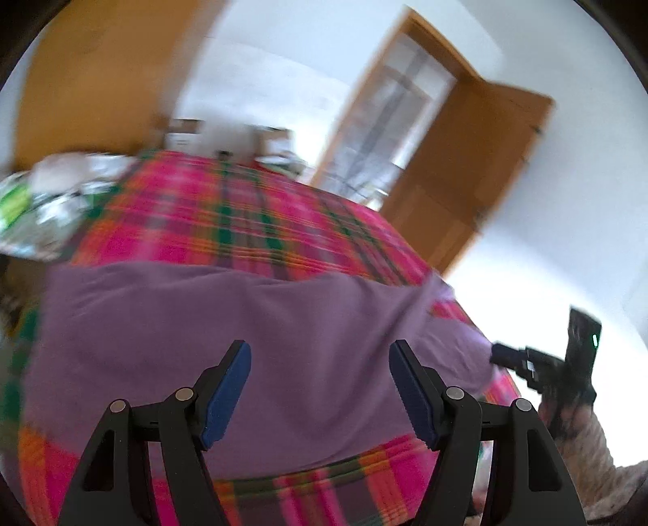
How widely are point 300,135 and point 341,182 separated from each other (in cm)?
73.8

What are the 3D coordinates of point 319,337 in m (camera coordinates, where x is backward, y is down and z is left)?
(-0.228, 0.055, 0.003)

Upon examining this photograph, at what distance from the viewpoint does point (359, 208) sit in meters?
0.808

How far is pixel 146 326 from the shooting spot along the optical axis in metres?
0.173

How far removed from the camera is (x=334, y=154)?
1857 mm

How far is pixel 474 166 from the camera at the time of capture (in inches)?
53.47

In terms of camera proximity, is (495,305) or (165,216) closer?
(165,216)

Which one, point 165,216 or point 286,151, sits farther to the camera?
point 286,151

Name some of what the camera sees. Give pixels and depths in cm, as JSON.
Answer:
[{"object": "pink-green plaid bedspread", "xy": [243, 219], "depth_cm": 40.5}, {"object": "door", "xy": [478, 170], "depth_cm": 133.1}]

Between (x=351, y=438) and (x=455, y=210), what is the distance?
5.525ft

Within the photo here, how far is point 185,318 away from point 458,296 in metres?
1.854

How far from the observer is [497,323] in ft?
4.502

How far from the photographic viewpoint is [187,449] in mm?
48

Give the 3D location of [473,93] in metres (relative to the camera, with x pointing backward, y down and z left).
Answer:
(-1.321, -1.487, -1.215)

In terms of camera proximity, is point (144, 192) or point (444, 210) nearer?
point (144, 192)

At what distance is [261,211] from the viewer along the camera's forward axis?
0.459 metres

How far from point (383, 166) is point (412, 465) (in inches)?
90.42

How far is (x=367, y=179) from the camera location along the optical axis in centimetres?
213.8
